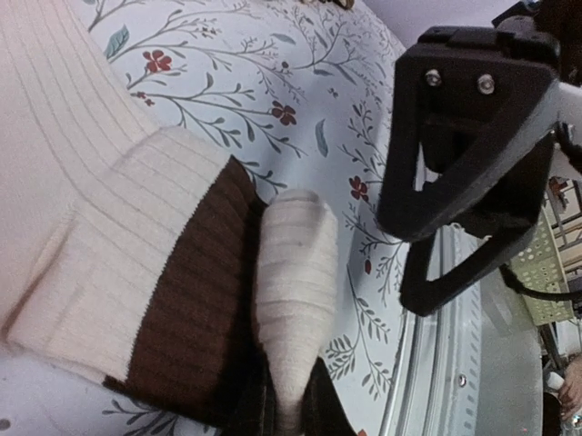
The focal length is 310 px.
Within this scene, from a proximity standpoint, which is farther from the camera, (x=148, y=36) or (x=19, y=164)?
(x=148, y=36)

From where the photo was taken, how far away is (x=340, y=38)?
281mm

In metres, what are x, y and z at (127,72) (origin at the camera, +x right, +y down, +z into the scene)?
(-0.067, -0.059, 0.109)

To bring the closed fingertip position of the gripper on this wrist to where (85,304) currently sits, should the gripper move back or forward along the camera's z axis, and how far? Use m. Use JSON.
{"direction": "back", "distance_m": 0.023}

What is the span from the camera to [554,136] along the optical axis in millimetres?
89

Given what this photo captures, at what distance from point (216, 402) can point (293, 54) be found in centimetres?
21.0

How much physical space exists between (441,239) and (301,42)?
197 mm

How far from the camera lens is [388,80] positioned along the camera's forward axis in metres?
0.32

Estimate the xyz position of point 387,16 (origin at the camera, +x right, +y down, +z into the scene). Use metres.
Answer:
(0.198, -0.392, 0.511)

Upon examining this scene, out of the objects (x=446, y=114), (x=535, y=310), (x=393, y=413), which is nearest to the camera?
(x=446, y=114)

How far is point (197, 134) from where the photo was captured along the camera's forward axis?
0.399ft

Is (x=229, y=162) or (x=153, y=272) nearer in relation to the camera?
(x=153, y=272)

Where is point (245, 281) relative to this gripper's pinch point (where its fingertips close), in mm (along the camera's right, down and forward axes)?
(-15, -29, 10)

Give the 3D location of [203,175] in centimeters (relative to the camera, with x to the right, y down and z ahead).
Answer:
(-3.1, -1.4, 10.9)

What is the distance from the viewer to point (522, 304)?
39.7 centimetres

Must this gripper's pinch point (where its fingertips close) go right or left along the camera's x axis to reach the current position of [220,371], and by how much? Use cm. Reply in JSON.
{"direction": "left", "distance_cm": 2.1}

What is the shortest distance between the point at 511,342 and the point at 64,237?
44.2 cm

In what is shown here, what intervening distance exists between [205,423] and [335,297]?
60 millimetres

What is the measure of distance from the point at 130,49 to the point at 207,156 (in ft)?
0.22

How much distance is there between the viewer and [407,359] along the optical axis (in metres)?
0.15

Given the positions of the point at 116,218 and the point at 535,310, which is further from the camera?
the point at 535,310

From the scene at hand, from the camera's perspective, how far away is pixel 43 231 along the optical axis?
0.233 feet

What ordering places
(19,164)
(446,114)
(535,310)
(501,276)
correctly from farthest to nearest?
(535,310) > (501,276) > (446,114) > (19,164)

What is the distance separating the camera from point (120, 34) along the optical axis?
11.3 centimetres

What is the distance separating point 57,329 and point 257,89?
144 mm

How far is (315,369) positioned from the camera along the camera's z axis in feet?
0.27

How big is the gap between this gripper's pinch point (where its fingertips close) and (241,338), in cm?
1.9
